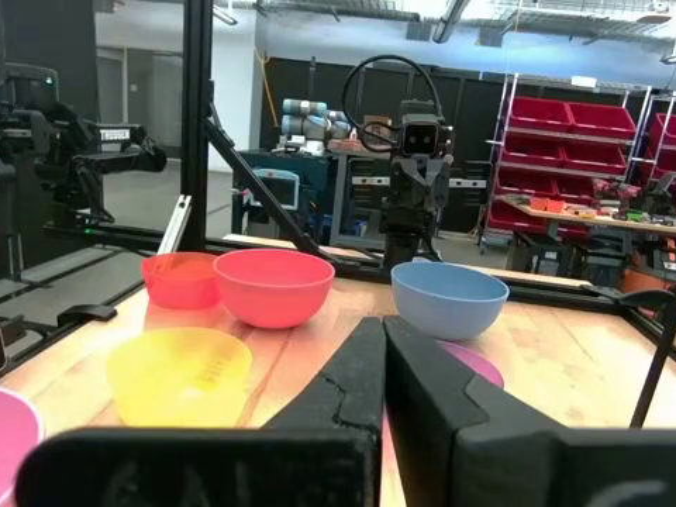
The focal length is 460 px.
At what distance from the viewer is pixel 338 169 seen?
266.9 centimetres

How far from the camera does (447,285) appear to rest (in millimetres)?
634

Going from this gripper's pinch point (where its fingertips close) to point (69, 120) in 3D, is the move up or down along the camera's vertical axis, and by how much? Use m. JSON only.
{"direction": "up", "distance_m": 0.219}

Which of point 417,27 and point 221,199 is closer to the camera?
point 221,199

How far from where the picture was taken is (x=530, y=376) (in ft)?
1.652

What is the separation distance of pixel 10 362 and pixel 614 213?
125.62 inches

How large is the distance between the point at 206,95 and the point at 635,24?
4858 mm

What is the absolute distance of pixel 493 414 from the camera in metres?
0.061

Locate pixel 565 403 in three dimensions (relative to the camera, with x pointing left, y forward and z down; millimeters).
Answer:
(-229, 458, 151)

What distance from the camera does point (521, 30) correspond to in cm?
425.1

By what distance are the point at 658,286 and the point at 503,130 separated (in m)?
1.640

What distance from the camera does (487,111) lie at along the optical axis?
3.748 meters

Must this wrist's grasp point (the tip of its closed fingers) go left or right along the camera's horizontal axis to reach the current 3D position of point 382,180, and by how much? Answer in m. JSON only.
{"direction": "right", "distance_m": 0.052}

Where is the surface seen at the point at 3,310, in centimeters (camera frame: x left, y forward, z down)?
(165.6, 221.9, 28.2)

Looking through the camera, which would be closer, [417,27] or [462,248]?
[462,248]

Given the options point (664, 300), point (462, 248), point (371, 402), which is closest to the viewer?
point (371, 402)

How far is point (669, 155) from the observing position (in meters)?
3.622

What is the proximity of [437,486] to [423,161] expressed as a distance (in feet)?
1.767

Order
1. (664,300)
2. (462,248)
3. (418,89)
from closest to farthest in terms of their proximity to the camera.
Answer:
(664,300) → (462,248) → (418,89)

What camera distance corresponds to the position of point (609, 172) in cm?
354.5

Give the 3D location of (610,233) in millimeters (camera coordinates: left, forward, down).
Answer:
(-1751, 2931, -132)

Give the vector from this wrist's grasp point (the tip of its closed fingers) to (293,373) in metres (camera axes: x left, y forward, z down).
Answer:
(0.054, 0.350, 0.103)

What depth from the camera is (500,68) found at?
428.4 cm

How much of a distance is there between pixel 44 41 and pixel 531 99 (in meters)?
3.377

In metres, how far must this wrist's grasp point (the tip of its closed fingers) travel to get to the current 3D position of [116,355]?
0.347

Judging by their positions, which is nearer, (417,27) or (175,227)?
(175,227)

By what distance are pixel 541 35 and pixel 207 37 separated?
4.471 m
